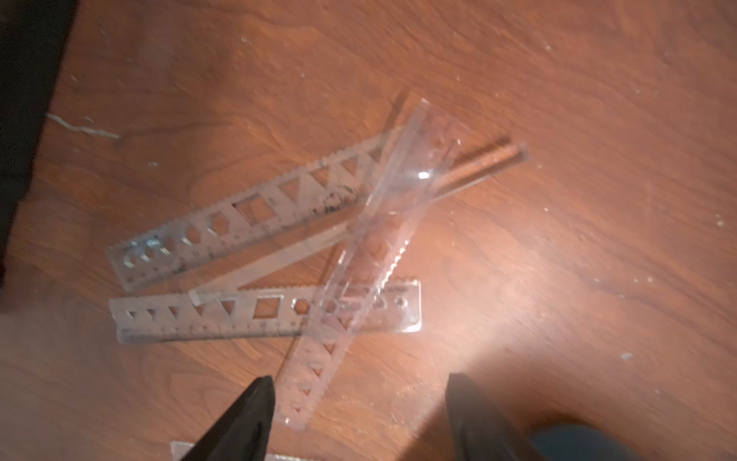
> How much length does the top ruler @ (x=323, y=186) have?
19.5 centimeters.
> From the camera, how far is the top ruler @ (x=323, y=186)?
16.0 centimeters.
